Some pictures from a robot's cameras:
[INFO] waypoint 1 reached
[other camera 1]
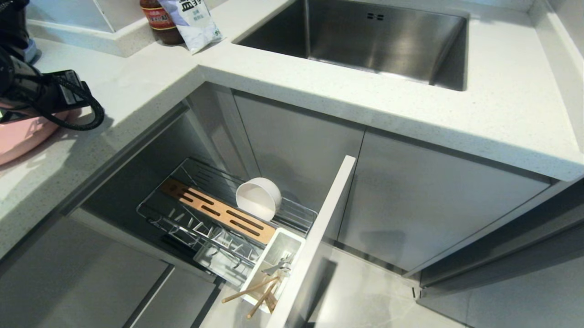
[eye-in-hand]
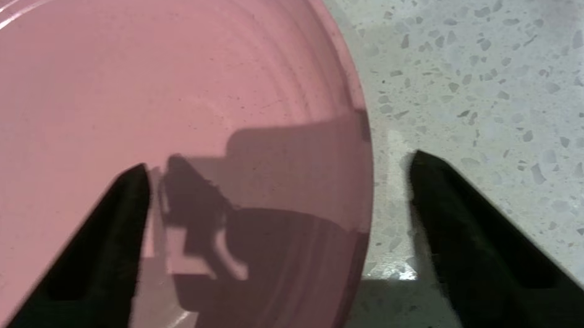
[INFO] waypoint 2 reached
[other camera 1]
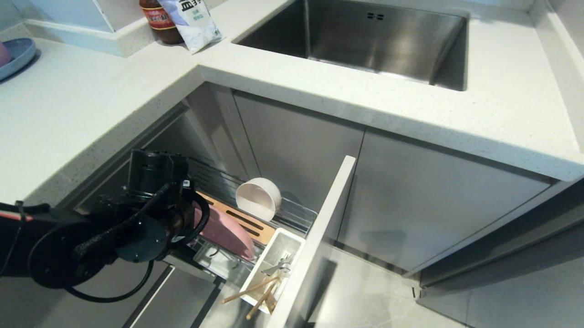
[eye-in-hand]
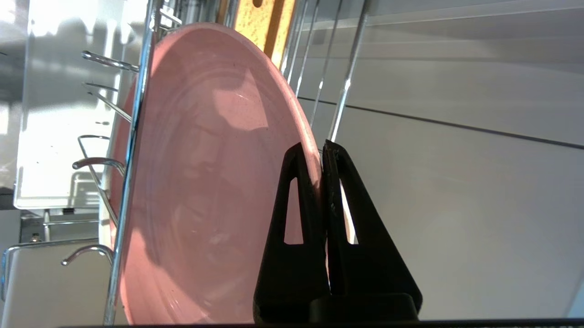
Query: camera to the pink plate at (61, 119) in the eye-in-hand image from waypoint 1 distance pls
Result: 5.9 in
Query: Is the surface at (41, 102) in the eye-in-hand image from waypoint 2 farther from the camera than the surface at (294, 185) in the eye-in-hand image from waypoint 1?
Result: yes
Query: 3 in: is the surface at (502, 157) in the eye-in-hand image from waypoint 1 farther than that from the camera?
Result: yes
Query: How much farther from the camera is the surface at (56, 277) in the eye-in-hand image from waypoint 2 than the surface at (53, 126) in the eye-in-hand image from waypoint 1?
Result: 4.4 in
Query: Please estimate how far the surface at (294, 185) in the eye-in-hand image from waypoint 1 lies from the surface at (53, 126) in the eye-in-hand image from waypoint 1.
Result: 3.8 in
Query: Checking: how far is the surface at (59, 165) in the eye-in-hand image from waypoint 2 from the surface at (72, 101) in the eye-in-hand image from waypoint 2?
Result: 4.1 in
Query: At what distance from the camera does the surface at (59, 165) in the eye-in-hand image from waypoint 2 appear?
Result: 18.2 in
